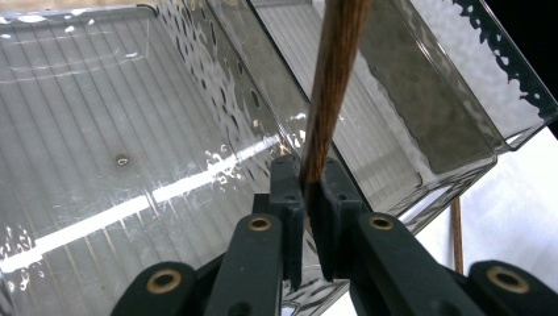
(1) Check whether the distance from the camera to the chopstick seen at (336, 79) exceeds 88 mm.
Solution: no
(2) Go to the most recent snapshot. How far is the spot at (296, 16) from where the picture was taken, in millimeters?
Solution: 319
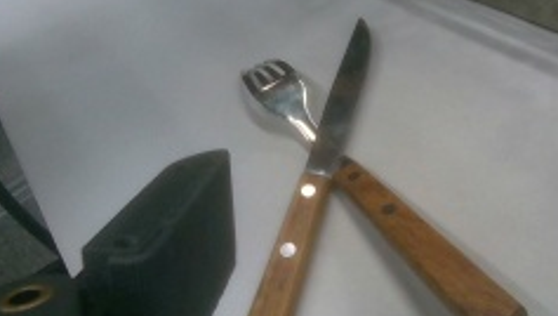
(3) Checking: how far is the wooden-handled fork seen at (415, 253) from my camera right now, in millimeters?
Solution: 165
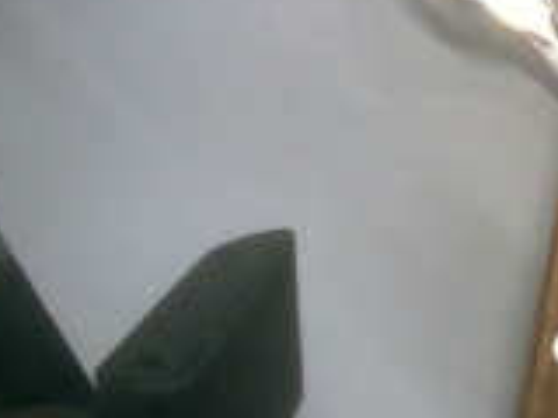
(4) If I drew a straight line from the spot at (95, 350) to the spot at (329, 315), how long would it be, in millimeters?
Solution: 52
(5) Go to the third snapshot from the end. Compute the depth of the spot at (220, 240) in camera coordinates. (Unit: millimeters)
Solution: 199
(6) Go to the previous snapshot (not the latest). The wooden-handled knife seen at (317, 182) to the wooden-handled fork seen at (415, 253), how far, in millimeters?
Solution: 59
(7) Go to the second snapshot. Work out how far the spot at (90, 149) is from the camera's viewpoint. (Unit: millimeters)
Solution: 289
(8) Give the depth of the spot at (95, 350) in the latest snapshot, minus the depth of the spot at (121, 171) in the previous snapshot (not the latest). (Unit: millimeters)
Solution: -98
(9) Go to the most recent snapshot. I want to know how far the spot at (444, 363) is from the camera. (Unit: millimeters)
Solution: 139
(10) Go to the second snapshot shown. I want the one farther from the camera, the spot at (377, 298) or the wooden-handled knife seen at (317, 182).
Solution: wooden-handled knife seen at (317, 182)
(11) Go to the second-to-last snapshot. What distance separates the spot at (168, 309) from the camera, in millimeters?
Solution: 74
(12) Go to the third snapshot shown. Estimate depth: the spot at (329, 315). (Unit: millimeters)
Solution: 153
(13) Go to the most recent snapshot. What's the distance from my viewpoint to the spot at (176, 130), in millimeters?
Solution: 190
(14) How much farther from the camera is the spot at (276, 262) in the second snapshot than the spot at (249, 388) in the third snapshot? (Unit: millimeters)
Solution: 108
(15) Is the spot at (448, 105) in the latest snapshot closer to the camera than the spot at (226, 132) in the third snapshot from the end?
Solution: yes
